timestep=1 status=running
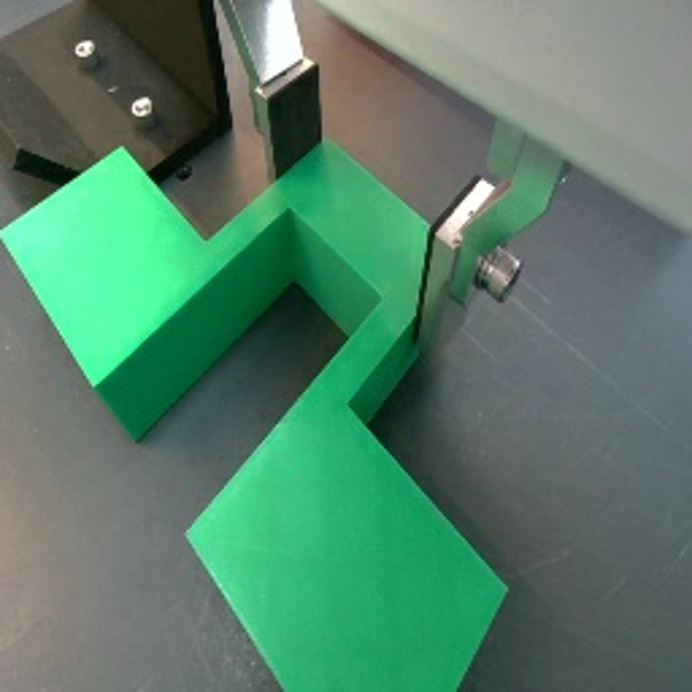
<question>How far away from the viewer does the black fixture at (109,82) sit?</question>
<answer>around 20.6 centimeters</answer>
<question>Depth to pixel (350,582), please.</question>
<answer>around 9.4 centimeters</answer>
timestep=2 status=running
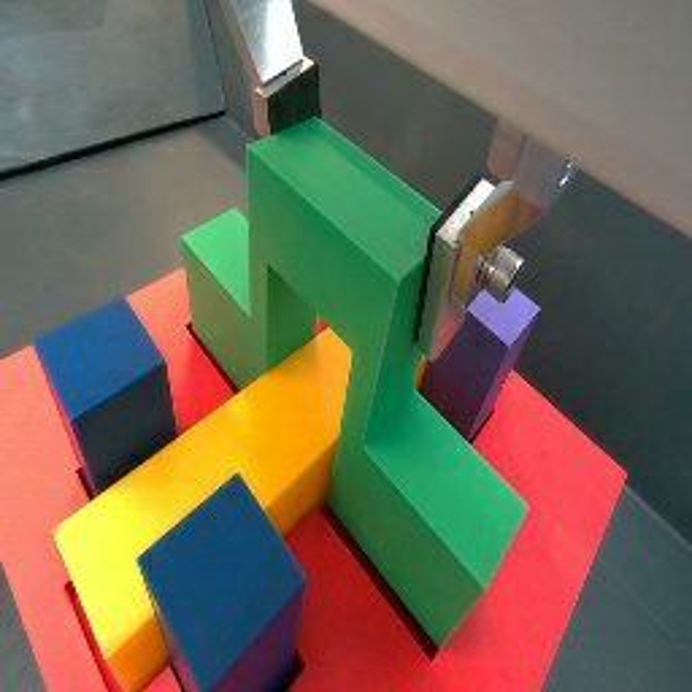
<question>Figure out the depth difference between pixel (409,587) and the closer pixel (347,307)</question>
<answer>around 2.9 centimeters</answer>
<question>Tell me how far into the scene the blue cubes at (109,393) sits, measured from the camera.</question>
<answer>around 12.5 centimeters</answer>
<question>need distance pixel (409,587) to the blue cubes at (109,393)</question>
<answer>around 11.0 centimeters</answer>
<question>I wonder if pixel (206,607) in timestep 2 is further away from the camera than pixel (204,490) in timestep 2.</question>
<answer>no</answer>
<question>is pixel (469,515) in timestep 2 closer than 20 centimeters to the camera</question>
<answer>yes</answer>
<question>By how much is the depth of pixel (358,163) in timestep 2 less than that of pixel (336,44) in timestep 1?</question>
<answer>10.6 centimeters</answer>
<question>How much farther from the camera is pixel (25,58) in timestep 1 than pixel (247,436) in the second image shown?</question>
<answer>5.7 centimeters</answer>
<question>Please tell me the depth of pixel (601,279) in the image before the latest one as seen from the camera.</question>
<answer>around 16.8 centimeters</answer>
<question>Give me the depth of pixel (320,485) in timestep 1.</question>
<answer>around 10.8 centimeters</answer>
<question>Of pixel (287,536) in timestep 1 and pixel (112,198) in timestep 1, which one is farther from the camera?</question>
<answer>pixel (112,198) in timestep 1</answer>
